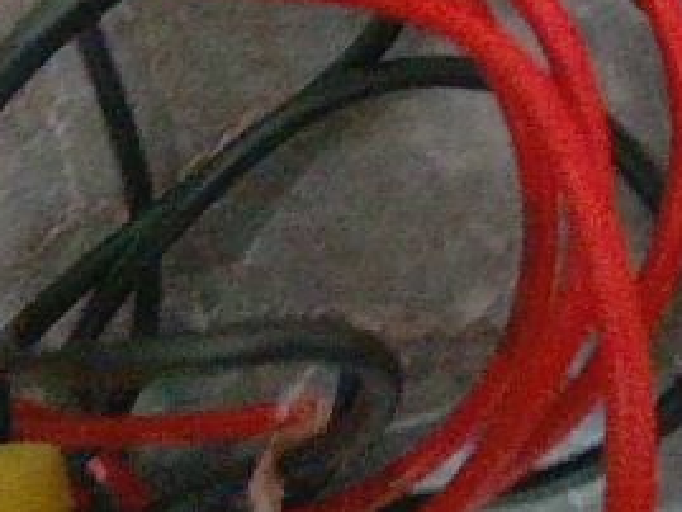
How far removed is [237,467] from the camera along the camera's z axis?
0.390ft

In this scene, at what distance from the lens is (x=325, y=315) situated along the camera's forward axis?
117 mm

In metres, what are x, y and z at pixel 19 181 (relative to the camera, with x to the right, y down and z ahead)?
(-0.041, -0.010, 0.130)

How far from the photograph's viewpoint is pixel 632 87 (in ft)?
0.319

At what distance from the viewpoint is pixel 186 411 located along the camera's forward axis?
0.125 metres

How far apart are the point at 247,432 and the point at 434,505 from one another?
28 millimetres

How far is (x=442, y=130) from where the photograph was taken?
0.106 meters

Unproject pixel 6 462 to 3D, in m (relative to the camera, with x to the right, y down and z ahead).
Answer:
(-0.028, 0.017, 0.090)

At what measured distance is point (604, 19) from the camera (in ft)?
0.318

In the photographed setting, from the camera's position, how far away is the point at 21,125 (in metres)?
0.128

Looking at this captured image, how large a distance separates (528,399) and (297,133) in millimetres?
42

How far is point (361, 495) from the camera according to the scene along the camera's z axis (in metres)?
0.113

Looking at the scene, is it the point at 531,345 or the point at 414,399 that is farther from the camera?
the point at 414,399

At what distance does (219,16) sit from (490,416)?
0.054 metres

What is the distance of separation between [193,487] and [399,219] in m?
0.040

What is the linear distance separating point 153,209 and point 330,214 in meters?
0.020

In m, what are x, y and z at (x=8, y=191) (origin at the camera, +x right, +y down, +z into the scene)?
(-0.043, -0.009, 0.131)

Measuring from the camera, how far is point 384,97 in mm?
108
